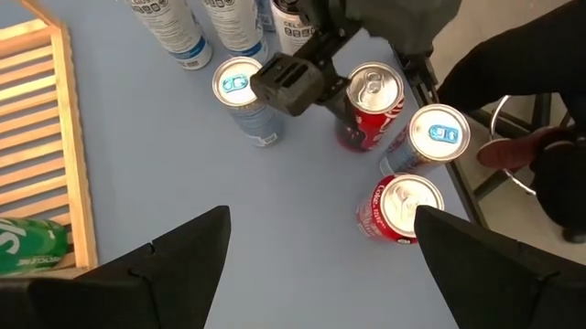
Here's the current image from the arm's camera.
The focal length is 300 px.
How far from the tips of my gripper is the green can near (33,238) (millimeters)?
Answer:
Around 380 millimetres, I'd say.
Which way is the red Coca-Cola can near (375,90) from the fingertips, left or right, and how far (millimeters)?
Answer:
I'd say 66 millimetres right.
distance camera the red Coca-Cola can near (375,90)
(Unit: millimeters)
Answer:
About 283 millimetres.
Using the camera on my hand, how far up or down is the red Coca-Cola can near (375,90) from where I point (millimeters)?
Answer:
Should be 27 millimetres up.
